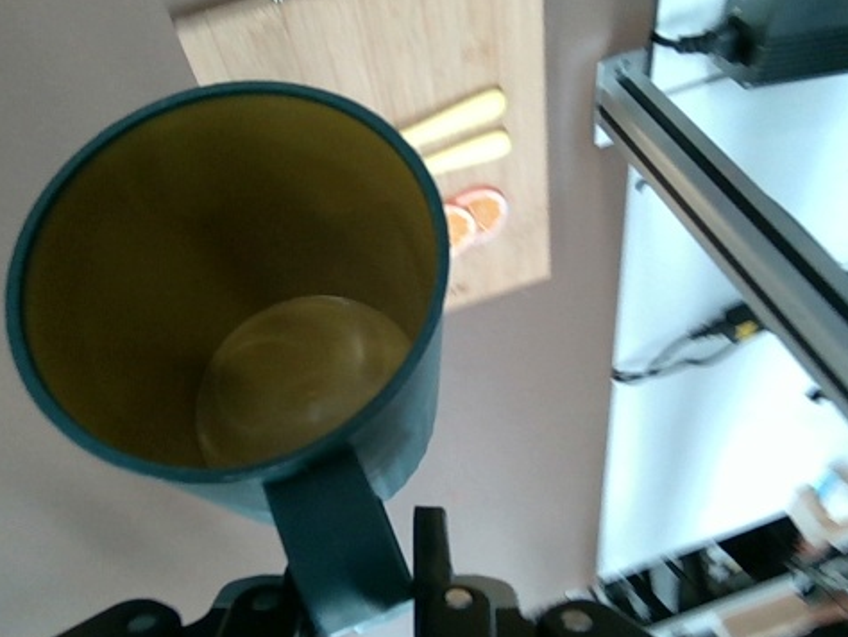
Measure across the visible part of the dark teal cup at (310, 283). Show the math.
Real span ~ 7.2 cm
Endpoints: (161, 478), (413, 150)
Apparent span = sqrt((413 - 161)**2 + (478 - 150)**2) = 414 px
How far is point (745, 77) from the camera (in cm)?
54.3
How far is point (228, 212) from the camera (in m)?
0.16
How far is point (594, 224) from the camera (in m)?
0.67
